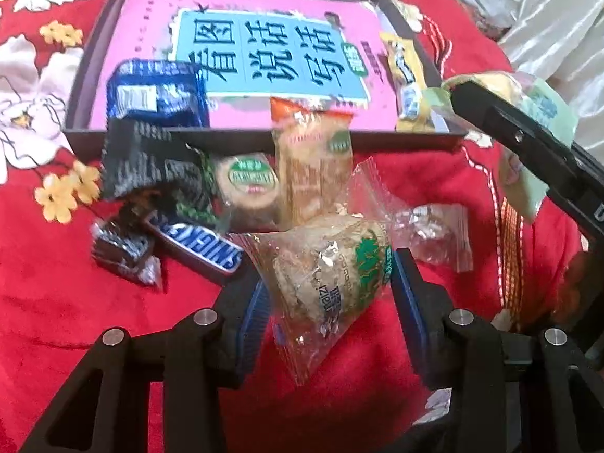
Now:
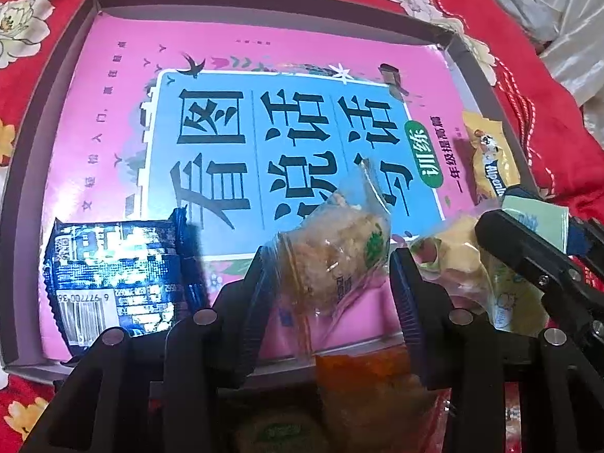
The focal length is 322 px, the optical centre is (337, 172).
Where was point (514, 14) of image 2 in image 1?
[471, 4]
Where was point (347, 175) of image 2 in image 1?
[298, 62]
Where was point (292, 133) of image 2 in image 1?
[264, 40]
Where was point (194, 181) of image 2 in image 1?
[204, 60]
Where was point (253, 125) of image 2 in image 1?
[240, 36]
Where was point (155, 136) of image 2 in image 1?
[179, 39]
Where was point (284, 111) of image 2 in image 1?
[259, 31]
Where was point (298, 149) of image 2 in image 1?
[268, 48]
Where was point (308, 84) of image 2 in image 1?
[275, 19]
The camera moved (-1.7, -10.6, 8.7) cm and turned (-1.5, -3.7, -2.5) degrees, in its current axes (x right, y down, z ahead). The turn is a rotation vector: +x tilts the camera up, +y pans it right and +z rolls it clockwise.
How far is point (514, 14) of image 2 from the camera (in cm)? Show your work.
Same point in image 1: (471, 4)
Lens distortion: too large to triangulate
Estimated depth ≈ 109.5 cm
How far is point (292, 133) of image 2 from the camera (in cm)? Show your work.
Same point in image 1: (264, 40)
Lens distortion: too large to triangulate
Estimated depth ≈ 18.1 cm
